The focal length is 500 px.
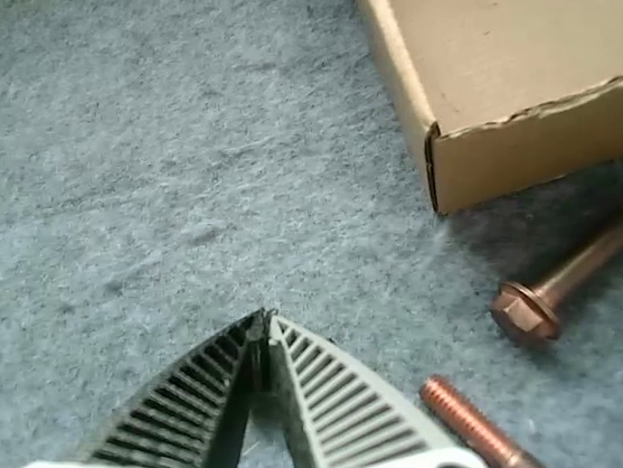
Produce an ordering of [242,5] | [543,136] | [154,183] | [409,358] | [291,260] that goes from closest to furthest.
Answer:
[543,136], [409,358], [291,260], [154,183], [242,5]

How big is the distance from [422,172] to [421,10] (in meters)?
0.081

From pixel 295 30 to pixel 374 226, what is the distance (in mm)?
99

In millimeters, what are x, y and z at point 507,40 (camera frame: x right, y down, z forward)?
(69, -68, 182)

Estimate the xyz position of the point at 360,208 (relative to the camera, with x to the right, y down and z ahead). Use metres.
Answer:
(0.017, -0.009, 0.178)

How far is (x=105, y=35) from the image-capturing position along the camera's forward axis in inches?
10.00

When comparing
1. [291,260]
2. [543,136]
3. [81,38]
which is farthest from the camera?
[81,38]

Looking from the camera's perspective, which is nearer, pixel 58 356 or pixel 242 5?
pixel 58 356

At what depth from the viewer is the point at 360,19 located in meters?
0.208

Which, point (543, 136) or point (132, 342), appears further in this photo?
point (132, 342)

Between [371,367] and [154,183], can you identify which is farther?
[154,183]

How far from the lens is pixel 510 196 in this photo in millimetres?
164

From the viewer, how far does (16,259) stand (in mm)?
217

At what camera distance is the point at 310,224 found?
0.594 ft

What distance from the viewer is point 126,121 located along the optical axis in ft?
0.746

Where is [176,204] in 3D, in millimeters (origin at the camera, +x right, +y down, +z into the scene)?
(-55, -12, 202)

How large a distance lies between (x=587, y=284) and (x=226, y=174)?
13.0cm

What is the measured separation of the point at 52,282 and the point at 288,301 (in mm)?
105

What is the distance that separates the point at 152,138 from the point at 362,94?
93 mm

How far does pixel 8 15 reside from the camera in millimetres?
287

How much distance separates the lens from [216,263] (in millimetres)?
187

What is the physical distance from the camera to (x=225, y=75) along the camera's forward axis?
0.220 metres
